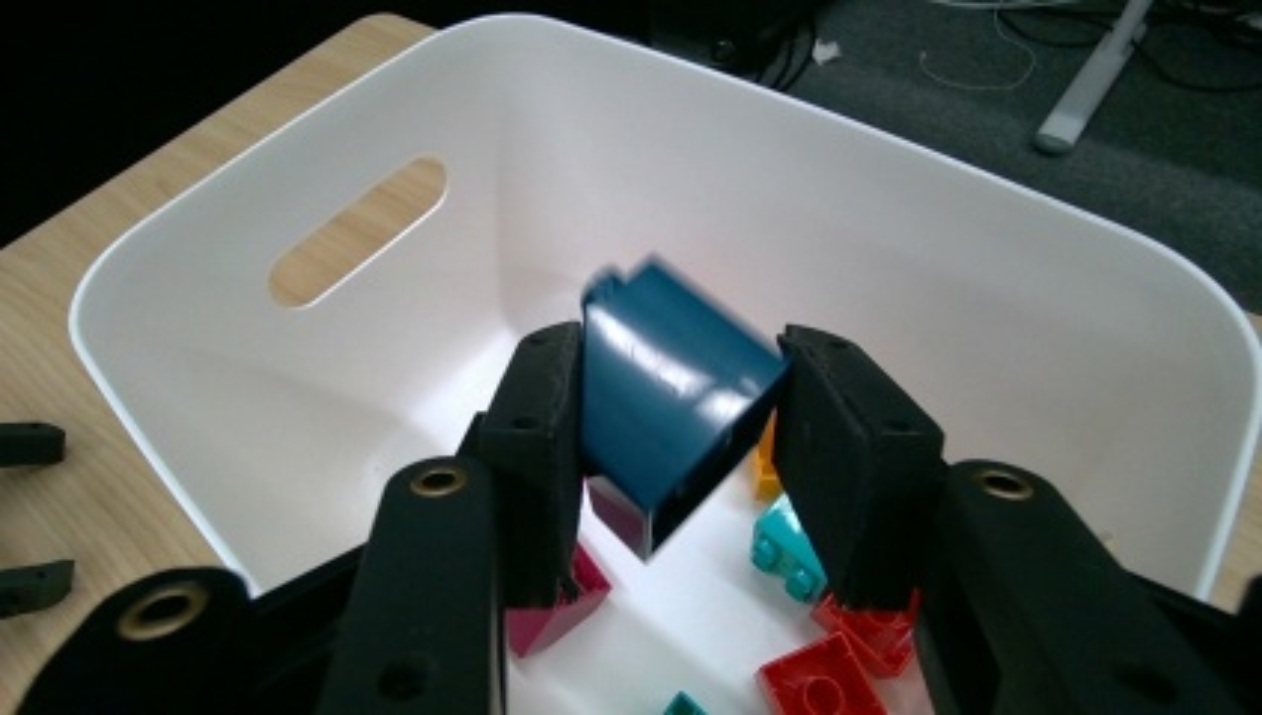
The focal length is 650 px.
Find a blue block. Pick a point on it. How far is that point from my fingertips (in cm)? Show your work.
Where the fingertips would meet: pixel (680, 395), depth ≈ 11.2 cm
Blue block: pixel (680, 370), depth ≈ 9.7 cm
Forward = object depth - fingertip depth = 9.7 - 11.2 = -1.5 cm
Right of the fingertips ≈ -0.1 cm
Down from the fingertips ≈ -0.4 cm
Distance = √(forward² + right² + down²) = √((-1.5)² + (-0.1)² + (-0.4)²) = 1.6 cm
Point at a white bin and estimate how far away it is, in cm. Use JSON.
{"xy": [1058, 335], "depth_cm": 17.6}
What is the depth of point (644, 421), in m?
0.095
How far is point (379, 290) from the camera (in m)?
0.266
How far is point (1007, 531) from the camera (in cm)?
6.1
